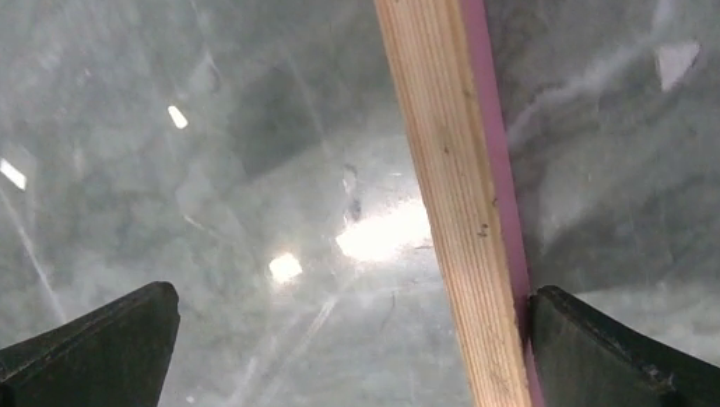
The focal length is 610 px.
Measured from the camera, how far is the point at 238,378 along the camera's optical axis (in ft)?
0.713

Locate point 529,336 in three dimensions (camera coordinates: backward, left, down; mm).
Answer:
(-144, -41, 32)

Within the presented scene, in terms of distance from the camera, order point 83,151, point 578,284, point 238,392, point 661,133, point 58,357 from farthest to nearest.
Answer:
point 238,392 → point 83,151 → point 578,284 → point 661,133 → point 58,357

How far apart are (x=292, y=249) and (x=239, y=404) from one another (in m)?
0.083

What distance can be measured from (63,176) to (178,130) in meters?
0.052

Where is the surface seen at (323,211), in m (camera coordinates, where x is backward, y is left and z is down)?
(-0.165, 0.010, 0.002)

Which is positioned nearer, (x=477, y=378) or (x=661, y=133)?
(x=661, y=133)

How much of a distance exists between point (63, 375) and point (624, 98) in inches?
4.56

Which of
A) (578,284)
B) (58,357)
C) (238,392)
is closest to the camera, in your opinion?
(58,357)

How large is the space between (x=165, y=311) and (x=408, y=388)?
0.083 m

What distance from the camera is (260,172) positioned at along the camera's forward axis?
0.165 m

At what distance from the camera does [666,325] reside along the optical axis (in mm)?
147

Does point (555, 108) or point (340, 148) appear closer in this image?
point (555, 108)

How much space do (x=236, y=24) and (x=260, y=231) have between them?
5.9 centimetres

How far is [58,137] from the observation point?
18.5 cm

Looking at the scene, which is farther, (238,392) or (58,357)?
(238,392)

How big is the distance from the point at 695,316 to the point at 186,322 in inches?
6.18

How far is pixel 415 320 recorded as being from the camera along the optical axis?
0.570ft

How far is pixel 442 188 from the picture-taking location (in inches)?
5.02

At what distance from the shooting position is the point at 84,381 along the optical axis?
10.4cm

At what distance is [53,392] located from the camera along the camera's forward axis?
9.4 cm

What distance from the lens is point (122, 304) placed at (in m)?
0.126

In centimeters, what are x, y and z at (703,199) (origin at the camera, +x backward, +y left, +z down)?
(-12.8, -7.4, -0.1)
